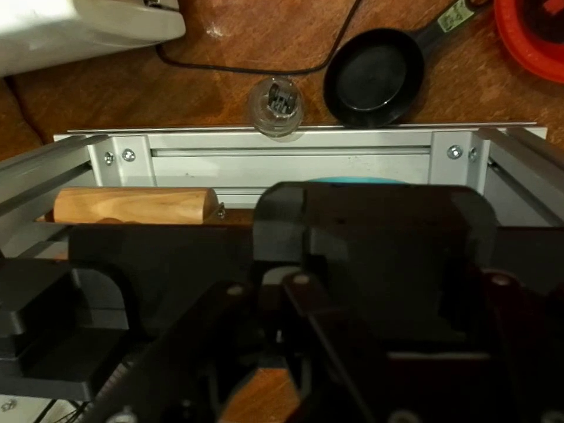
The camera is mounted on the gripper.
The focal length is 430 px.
How far does the camera sit from the black pan at x=374, y=78, in mm?
=> 412
Am I right that point x=484, y=112 is closer to the camera than the wooden handle at x=135, y=204, or not? (yes/no)
=> No
how far is it point x=505, y=93 to point x=363, y=287
Measure in mm.
=> 345
Length of the straight line joining the wooden handle at x=135, y=204 and the black pan at x=374, y=78, in mm?
=> 250
Which one is deeper in the image, point x=363, y=287 or point x=507, y=350?
=> point x=363, y=287
Tell me the distance from the viewpoint to point x=223, y=152. Measure in mm.
=> 425
Would you say point x=36, y=43 sits under 100 millimetres away from the camera? (yes/no)
=> No
